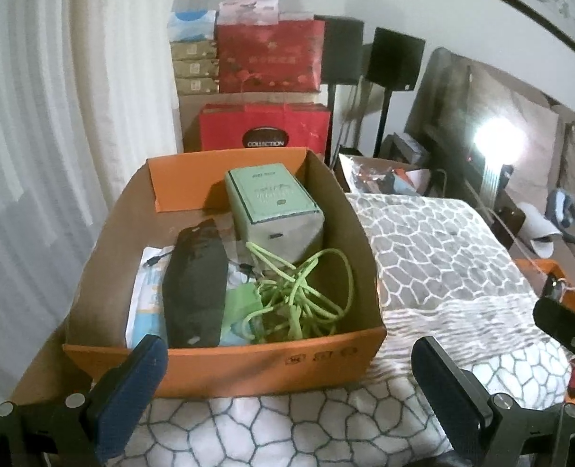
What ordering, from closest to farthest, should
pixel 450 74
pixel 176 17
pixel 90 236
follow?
pixel 90 236 < pixel 176 17 < pixel 450 74

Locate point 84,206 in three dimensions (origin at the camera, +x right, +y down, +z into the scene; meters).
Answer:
(-0.332, -0.051, 0.394)

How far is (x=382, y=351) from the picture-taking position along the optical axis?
267 mm

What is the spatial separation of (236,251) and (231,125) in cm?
43.9

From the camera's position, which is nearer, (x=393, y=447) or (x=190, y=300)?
(x=393, y=447)

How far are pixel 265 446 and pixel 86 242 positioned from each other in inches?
17.52

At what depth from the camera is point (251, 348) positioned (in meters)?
0.171

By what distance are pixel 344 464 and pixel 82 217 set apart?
0.496 metres

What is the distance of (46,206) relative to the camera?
35.6 cm

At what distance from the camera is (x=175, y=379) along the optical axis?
0.189m

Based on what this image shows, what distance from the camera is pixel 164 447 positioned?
0.596ft

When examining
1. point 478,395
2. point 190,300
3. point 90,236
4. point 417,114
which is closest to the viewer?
point 478,395

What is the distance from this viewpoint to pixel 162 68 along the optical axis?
46.7 cm

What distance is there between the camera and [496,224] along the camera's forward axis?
0.591 metres

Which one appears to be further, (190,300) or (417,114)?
(417,114)

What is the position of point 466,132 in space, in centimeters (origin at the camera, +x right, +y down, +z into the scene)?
(66.8, -39.0, 90.5)

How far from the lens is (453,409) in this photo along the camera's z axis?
67 millimetres

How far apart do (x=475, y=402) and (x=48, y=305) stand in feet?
1.906

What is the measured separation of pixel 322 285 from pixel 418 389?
15.8 cm

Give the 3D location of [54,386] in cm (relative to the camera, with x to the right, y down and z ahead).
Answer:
(-40.3, 25.1, 32.9)

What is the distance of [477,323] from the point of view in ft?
0.966

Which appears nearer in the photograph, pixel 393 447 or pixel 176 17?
pixel 393 447

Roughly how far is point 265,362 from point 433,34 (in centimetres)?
134.4
